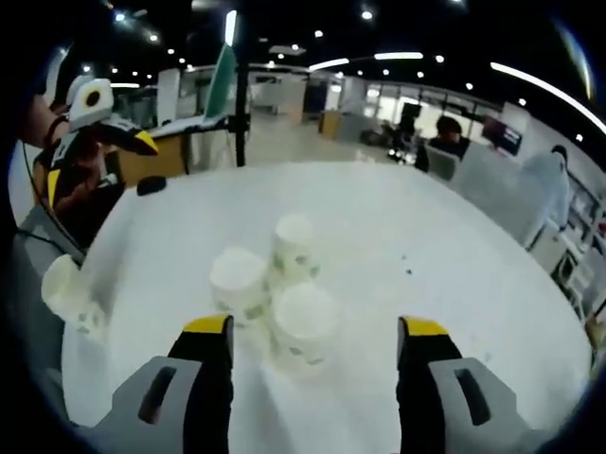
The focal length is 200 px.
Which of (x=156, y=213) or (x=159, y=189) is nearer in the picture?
(x=156, y=213)

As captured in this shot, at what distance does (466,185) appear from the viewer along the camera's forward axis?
666 mm

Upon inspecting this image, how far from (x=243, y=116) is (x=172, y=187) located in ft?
1.122

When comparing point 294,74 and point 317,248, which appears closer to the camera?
point 317,248

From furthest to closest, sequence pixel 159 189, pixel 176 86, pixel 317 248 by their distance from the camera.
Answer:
pixel 176 86, pixel 159 189, pixel 317 248

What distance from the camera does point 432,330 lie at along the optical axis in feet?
0.296

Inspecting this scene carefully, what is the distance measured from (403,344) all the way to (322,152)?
410.8 centimetres

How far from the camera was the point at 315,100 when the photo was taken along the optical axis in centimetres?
469.7

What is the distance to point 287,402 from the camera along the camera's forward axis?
0.439 ft

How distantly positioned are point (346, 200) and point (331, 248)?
0.609ft

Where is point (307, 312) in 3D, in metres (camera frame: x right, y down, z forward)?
(-0.004, 0.059, 0.135)

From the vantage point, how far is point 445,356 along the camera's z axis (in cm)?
6.5

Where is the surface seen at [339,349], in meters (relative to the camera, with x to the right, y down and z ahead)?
(0.028, 0.127, 0.187)

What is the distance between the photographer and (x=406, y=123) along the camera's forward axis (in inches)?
148.18

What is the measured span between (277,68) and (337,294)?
20.551 ft

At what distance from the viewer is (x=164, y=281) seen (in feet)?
0.712

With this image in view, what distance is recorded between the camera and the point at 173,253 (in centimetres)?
26.3

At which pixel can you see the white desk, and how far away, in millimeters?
[454, 274], 297 millimeters
